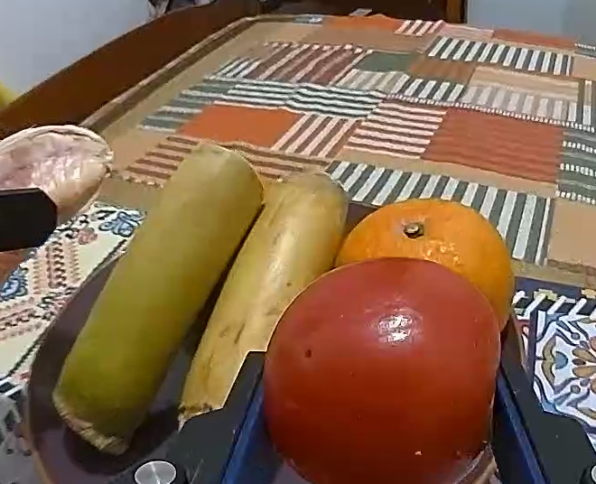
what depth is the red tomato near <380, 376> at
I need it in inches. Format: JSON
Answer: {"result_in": 3.5}
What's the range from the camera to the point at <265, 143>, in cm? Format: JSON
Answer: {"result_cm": 79.3}
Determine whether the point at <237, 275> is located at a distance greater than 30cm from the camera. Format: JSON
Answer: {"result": false}
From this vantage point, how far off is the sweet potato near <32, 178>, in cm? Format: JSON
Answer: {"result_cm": 17.4}
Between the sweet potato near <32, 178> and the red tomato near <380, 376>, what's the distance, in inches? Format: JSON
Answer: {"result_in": 5.6}
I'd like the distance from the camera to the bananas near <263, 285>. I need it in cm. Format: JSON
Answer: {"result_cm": 18.7}
